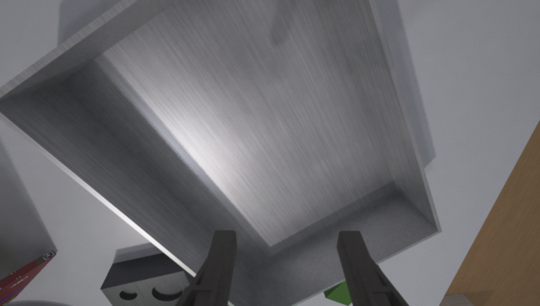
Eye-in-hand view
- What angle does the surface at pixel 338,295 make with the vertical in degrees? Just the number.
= 90
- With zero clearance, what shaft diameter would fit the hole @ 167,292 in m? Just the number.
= 0.028
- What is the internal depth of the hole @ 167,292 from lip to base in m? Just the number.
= 0.005
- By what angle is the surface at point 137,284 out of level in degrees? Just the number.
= 1
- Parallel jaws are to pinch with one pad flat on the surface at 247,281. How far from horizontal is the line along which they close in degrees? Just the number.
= 0
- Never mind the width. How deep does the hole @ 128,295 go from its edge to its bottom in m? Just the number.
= 0.005
